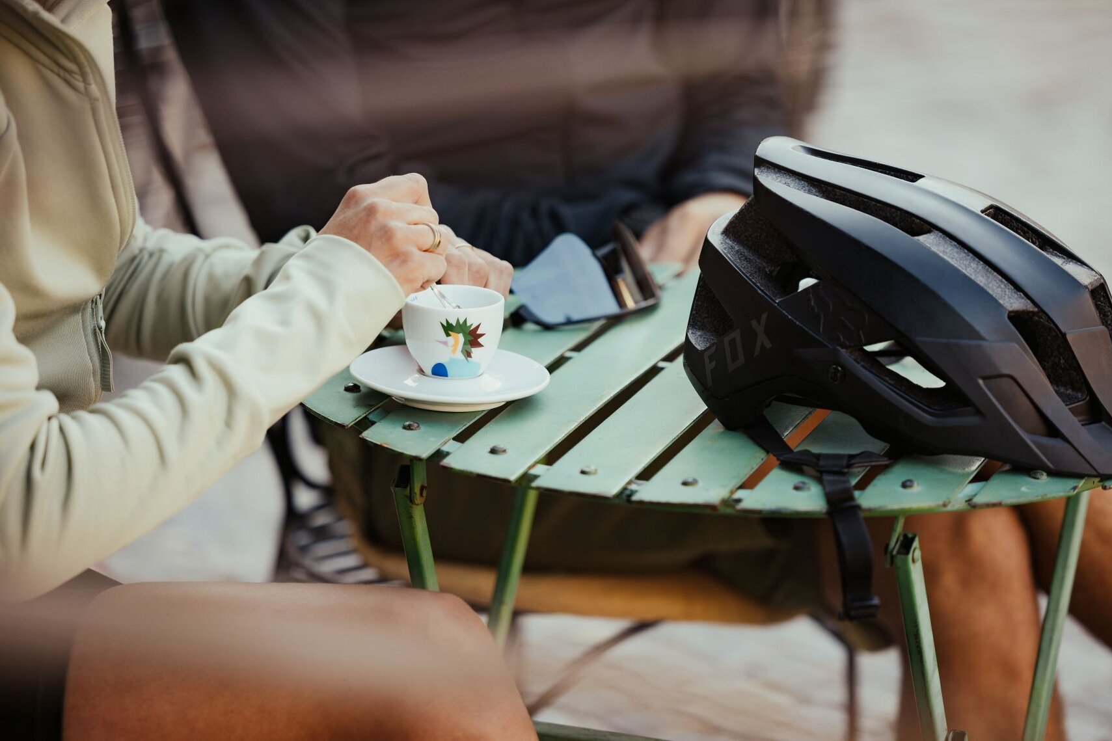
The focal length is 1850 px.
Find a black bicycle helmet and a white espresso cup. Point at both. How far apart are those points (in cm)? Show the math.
Black bicycle helmet: pixel (928, 308), depth ≈ 104.6 cm
White espresso cup: pixel (453, 330), depth ≈ 113.3 cm
Gap in the image plane ≈ 27.7 cm
Depth gap = 113.3 - 104.6 = 8.7 cm
Distance = √(gap in the image plane² + depth gap²) = √(27.7² + 8.7²) = 29.0 cm
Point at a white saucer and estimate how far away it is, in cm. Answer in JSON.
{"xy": [445, 390], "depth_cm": 113.7}
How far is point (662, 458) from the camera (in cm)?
109.5
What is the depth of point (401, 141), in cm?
165.3
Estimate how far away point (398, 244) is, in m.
1.046
